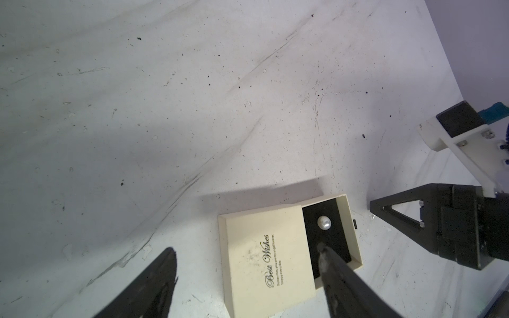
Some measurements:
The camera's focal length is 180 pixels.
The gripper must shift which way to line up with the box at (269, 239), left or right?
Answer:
Right for the box at (269, 239).
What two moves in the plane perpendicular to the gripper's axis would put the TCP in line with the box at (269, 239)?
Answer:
Move the gripper 0.7 inches right and 1.9 inches down.
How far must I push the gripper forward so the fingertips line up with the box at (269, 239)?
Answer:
Close to 2.0 inches.
